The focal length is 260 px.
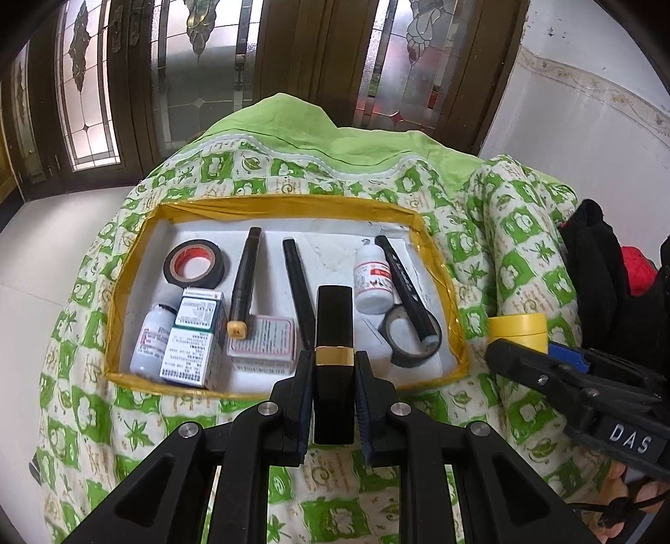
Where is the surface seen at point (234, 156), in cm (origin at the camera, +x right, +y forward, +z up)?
(-12.5, 28.7, 14.6)

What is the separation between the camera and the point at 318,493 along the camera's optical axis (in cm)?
13.9

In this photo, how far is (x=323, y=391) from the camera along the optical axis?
0.334ft

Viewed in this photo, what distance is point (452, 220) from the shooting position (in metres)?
0.302

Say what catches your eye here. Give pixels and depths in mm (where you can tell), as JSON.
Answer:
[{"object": "red-cored tape roll", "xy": [195, 266], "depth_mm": 238}, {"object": "yellow-rimmed tray", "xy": [283, 203], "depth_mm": 263}, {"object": "black tape roll", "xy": [413, 338]}, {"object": "jar", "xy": [518, 330], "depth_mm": 113}, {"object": "green-patterned quilt", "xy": [101, 405]}, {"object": "black lipstick tube", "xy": [333, 333], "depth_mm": 113}]

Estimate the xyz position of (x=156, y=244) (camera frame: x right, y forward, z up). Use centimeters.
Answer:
(-18.5, 22.5, 3.2)

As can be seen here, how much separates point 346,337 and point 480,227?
1.002 ft

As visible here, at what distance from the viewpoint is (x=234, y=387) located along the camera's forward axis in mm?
176

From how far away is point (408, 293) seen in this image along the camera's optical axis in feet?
0.744

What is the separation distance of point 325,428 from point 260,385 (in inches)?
4.01

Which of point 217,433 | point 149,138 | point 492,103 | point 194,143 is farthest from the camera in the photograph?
point 149,138

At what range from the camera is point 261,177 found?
296mm

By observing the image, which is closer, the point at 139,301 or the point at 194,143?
the point at 139,301

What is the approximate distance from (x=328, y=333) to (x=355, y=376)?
0.022 metres

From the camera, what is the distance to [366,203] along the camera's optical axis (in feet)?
0.897

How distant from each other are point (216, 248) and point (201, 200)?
0.187ft

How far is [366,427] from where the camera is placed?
0.075 metres

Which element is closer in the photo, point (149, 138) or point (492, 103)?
point (492, 103)
